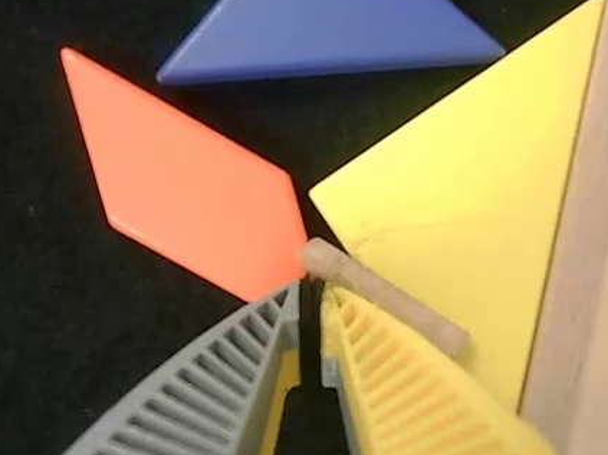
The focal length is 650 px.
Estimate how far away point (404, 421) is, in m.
0.091
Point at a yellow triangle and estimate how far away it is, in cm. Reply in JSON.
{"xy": [476, 160], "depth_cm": 13.7}
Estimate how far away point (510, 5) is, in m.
0.139
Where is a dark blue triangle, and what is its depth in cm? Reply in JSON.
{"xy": [325, 2], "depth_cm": 12.8}
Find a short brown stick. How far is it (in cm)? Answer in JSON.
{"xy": [390, 296], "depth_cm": 13.1}
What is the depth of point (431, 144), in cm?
13.6
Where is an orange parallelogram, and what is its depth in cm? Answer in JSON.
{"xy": [181, 181], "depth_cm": 12.7}
